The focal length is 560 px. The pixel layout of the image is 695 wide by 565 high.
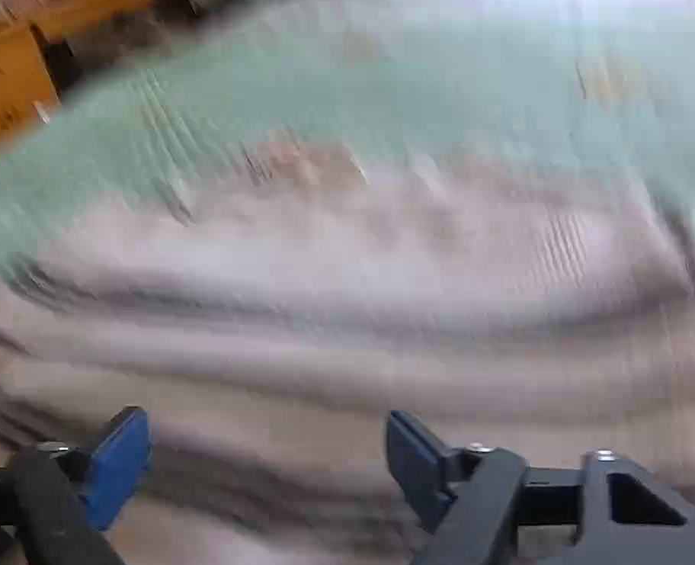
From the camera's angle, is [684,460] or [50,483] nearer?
[50,483]

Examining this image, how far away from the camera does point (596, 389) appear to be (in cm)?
19.0

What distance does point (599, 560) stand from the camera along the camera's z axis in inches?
2.25

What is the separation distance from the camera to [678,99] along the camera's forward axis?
47.0 centimetres

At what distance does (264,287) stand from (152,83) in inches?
31.65

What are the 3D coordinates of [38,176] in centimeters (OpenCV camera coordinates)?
(-39.2, -13.9, 64.6)

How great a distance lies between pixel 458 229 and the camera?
1.023 ft

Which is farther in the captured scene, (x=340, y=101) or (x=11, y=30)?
(x=11, y=30)

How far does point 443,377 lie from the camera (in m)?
0.210

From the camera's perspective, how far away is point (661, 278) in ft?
0.731

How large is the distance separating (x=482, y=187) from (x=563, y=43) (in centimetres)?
45.7

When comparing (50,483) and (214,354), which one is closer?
(50,483)

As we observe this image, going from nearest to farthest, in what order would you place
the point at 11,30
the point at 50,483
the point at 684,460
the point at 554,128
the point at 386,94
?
the point at 50,483 < the point at 684,460 < the point at 554,128 < the point at 386,94 < the point at 11,30

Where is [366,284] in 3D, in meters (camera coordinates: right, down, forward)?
(0.009, 0.001, 0.274)

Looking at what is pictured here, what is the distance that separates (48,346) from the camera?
0.269 meters

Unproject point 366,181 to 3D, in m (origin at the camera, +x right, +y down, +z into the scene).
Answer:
(0.014, -0.071, 0.396)

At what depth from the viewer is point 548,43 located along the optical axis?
690mm

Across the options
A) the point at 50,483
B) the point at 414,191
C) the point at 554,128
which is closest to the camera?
the point at 50,483

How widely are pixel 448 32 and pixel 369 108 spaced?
0.358m

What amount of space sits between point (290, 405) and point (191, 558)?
0.220 feet

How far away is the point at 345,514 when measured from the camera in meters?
0.173

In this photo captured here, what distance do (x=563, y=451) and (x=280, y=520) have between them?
0.096 metres

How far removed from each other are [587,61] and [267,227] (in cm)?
47.6
